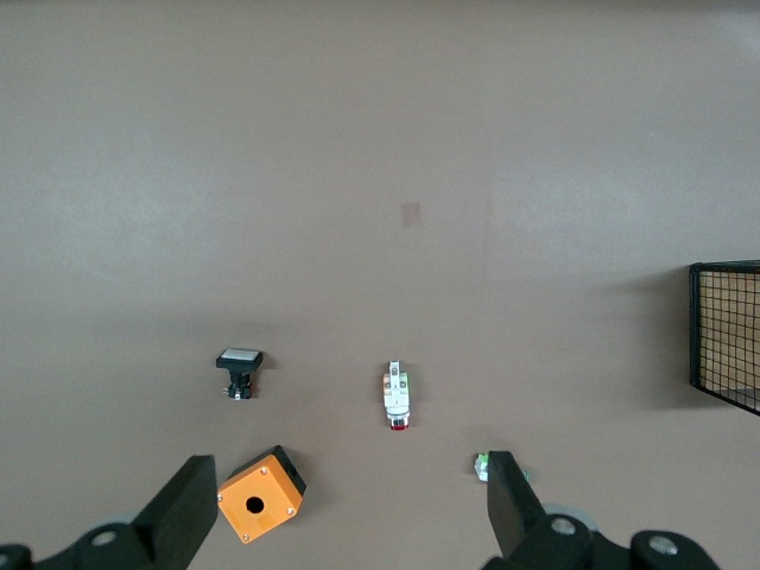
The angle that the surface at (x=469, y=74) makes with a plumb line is 90 degrees.
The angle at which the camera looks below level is 85 degrees.
